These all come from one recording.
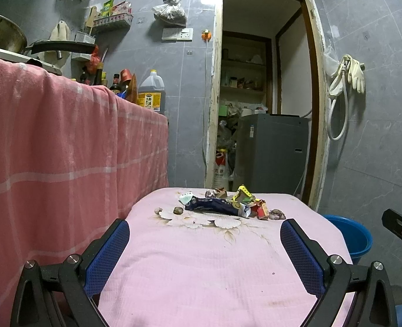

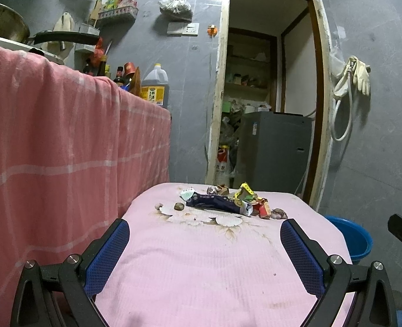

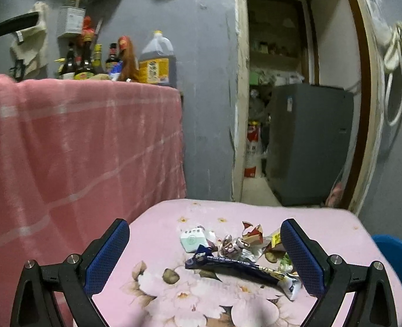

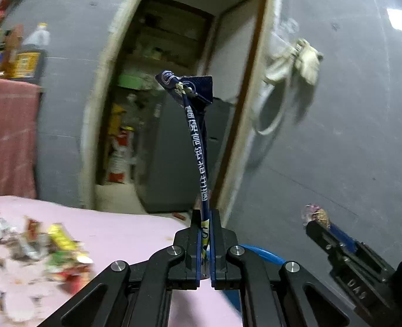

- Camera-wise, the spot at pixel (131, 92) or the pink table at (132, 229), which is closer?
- the pink table at (132, 229)
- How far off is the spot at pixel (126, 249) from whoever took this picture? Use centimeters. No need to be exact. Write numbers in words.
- twenty-three centimetres
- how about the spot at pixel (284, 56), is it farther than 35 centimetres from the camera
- yes
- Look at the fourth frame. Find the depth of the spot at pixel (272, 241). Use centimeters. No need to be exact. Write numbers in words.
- seventy-seven centimetres
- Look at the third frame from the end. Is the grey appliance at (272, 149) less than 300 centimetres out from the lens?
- yes
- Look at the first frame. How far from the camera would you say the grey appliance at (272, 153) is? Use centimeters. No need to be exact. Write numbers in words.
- one hundred thirty centimetres
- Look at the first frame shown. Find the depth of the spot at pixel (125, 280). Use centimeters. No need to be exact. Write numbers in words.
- eighteen centimetres
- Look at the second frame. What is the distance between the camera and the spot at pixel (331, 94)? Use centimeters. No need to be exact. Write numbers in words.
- eighty-four centimetres
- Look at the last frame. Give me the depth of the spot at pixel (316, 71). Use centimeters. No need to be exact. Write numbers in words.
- fifty-nine centimetres
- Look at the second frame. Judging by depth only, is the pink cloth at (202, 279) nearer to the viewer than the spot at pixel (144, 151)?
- yes
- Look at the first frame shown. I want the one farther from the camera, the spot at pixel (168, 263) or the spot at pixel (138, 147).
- the spot at pixel (138, 147)
